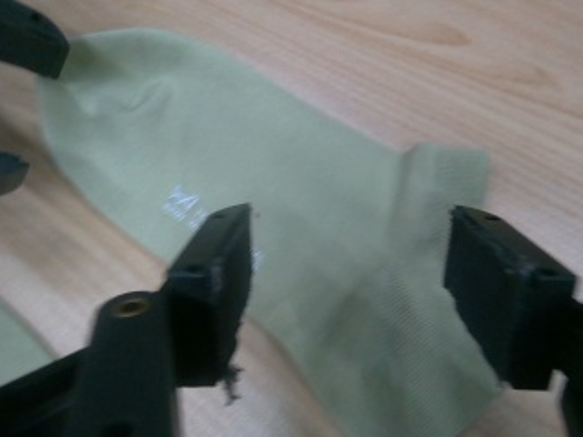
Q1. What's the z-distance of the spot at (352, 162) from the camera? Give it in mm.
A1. Somewhere near 145 mm.

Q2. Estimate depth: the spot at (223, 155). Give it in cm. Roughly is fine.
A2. About 15 cm from the camera.

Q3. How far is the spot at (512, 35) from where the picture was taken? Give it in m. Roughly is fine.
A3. Depth: 0.16 m.

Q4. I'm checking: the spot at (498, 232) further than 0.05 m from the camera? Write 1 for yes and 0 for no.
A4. 1

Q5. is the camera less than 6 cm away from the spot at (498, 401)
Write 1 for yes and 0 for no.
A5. 0

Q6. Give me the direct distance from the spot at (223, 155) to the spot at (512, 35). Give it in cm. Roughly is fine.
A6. Estimated: 13 cm.

